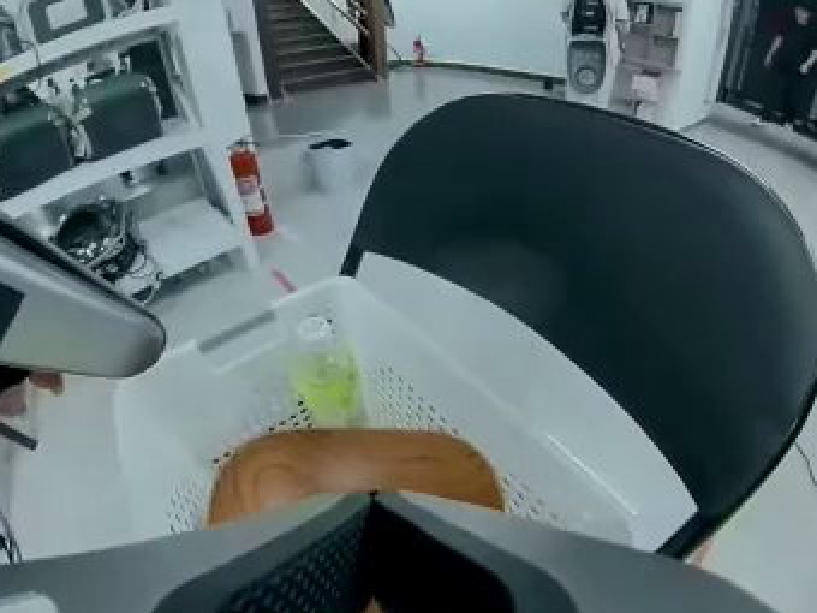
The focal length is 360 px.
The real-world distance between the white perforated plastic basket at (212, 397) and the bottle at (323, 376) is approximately 5 in.
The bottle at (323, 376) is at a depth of 12 in.
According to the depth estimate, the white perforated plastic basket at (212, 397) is 14 in from the camera.
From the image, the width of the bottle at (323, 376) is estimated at 2 in.
